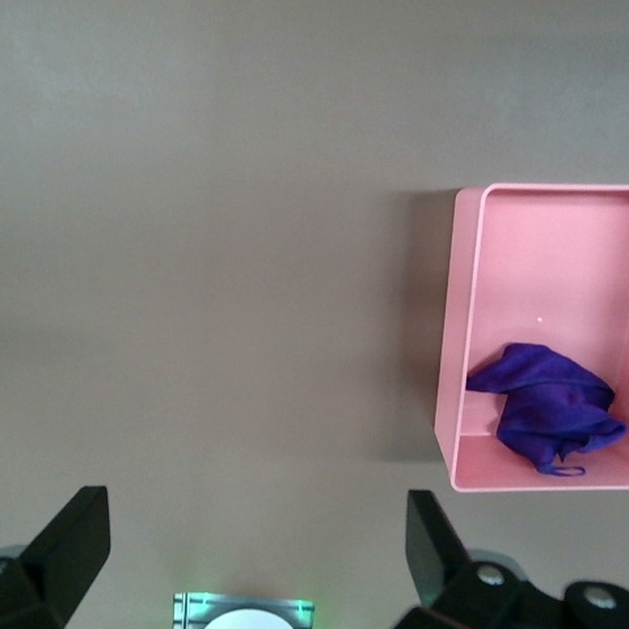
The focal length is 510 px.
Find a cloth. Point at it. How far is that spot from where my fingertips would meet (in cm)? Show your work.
Where the fingertips would meet: at (263, 501), depth ≈ 16.4 cm
Cloth: at (553, 416), depth ≈ 57.7 cm
Ahead = object depth − fingertip depth = 57.7 − 16.4 = 41.3 cm
Right of the fingertips ≈ 30.5 cm
Down from the fingertips ≈ 5.4 cm
Distance = √(ahead² + right² + down²) = √(41.3² + 30.5² + 5.4²) = 51.6 cm
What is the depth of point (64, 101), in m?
0.512
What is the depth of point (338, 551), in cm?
68.7
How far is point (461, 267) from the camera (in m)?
0.517
